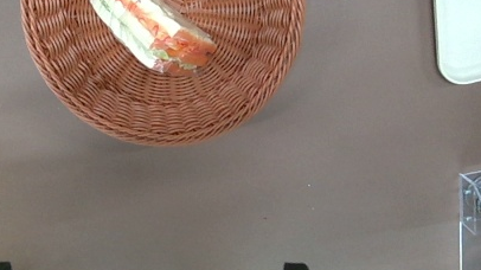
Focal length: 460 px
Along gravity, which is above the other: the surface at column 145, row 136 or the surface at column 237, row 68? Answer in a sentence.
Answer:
The surface at column 145, row 136 is higher.
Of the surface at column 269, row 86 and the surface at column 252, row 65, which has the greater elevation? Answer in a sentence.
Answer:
The surface at column 269, row 86 is higher.
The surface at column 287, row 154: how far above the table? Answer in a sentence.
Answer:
It's 0.0 cm up.
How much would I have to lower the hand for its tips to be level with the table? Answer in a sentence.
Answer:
I'd estimate 40.6 cm.
